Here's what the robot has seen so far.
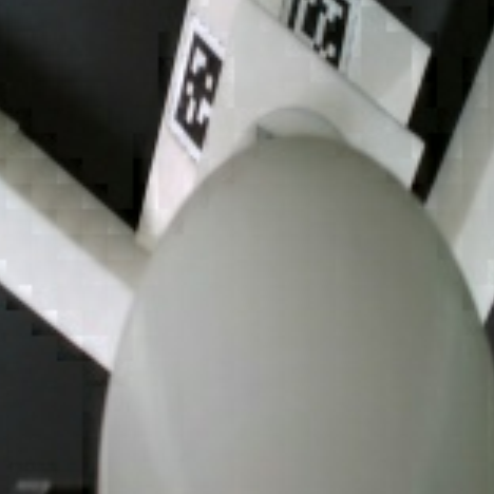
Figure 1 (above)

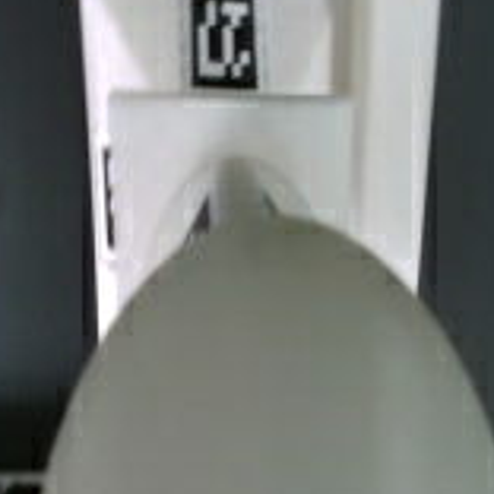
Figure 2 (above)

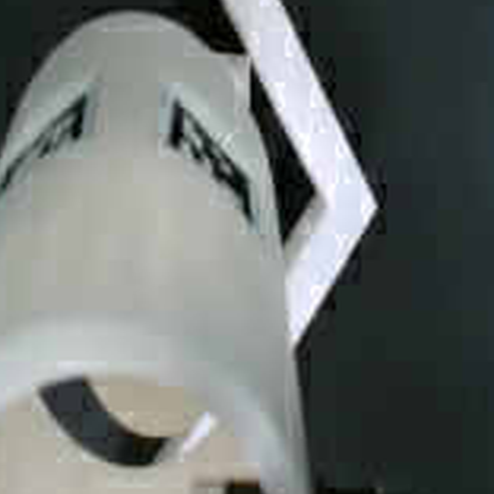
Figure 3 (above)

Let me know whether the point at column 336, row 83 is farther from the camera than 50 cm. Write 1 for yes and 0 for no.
0
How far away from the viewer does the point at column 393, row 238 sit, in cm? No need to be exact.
31 cm
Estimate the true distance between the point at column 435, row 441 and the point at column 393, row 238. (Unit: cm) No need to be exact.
8 cm
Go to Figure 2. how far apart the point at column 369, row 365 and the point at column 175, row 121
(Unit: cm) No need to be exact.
6 cm
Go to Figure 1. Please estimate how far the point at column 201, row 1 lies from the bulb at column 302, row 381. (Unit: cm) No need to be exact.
12 cm
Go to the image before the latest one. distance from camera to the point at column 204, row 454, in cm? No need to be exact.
6 cm
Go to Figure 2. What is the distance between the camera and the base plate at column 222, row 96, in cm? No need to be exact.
11 cm
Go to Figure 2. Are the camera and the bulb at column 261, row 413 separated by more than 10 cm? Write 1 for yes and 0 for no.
0
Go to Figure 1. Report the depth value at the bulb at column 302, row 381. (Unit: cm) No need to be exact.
8 cm
